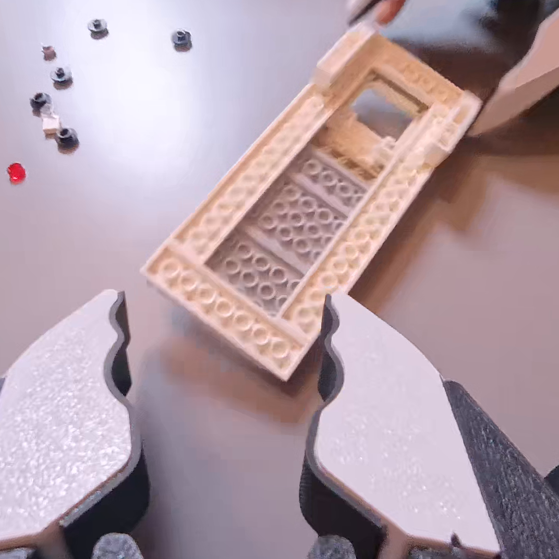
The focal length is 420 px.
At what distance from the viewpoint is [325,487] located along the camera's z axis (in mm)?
68

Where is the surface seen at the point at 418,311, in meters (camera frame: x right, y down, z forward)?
(0.053, 0.014, 0.173)

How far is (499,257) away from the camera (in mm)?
189

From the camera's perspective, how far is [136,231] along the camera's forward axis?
18.0 cm

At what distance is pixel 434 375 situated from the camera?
9.5 cm

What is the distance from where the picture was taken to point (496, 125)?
208 mm

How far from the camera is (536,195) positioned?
207 millimetres

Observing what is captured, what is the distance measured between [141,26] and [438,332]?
0.755 feet

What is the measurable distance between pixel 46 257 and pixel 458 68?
8.96 inches

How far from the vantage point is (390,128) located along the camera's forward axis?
0.220 meters

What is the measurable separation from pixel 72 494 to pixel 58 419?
0.057 ft

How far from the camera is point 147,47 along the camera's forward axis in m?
0.240

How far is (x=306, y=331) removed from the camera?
153 millimetres

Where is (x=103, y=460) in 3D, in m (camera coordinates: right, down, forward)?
(-0.031, 0.031, 0.066)

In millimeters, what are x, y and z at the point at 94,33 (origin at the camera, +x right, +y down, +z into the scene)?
(-107, -137, 242)
